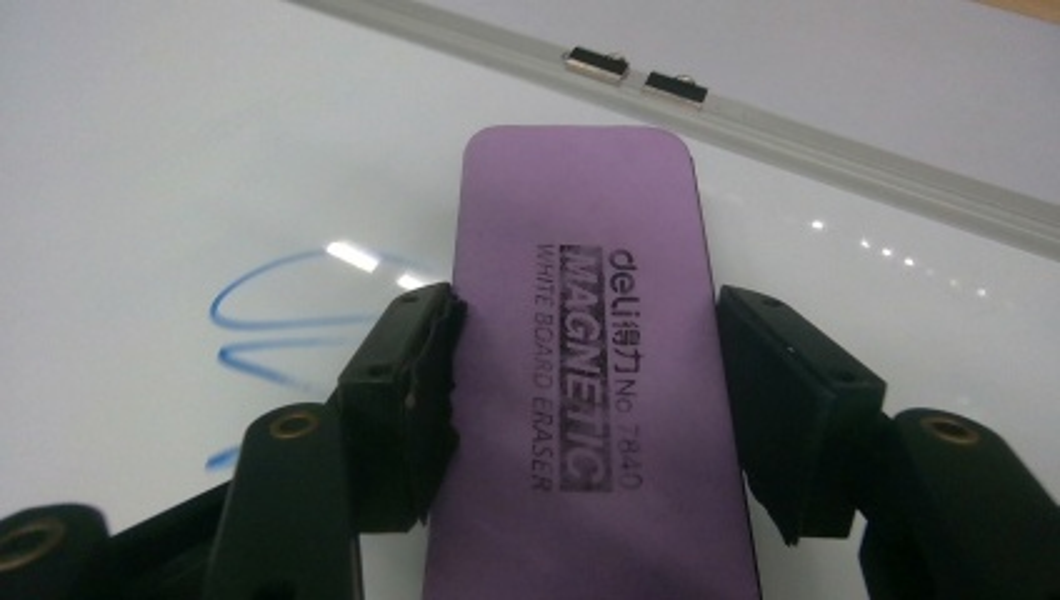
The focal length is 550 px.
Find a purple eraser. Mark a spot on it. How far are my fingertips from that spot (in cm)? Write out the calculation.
Where the fingertips would meet: pixel (572, 331), depth ≈ 11.2 cm
Purple eraser: pixel (591, 506), depth ≈ 7.6 cm
Ahead = object depth - fingertip depth = 7.6 - 11.2 = -3.6 cm
Right of the fingertips ≈ 0.0 cm
Down from the fingertips ≈ 2.2 cm
Distance = sqrt(ahead^2 + right^2 + down^2) = sqrt((-3.6)^2 + 0.0^2 + 2.2^2) = 4.2 cm
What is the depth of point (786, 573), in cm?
10.4
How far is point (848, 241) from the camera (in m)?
0.142
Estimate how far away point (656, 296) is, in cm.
8.9
